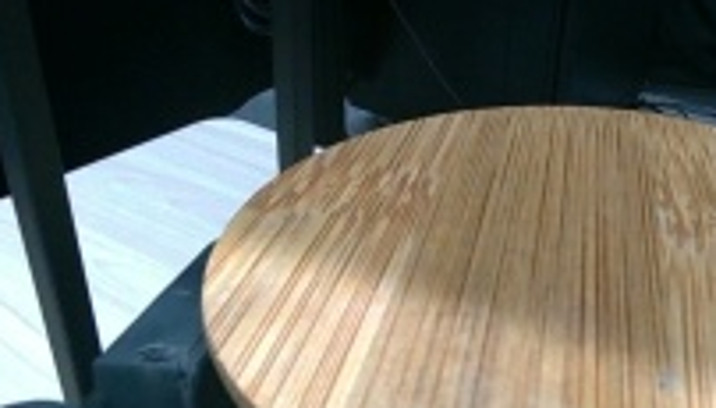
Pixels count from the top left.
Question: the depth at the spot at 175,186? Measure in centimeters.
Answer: The spot at 175,186 sits about 51.6 centimeters away.

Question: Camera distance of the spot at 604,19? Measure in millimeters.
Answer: I'd say 1679 millimeters.

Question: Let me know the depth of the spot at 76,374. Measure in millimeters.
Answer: Maybe 238 millimeters.

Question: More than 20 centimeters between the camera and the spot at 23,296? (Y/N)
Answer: Y

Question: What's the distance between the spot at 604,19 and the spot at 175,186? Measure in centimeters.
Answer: About 140.1 centimeters apart.

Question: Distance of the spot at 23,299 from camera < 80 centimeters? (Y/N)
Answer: Y

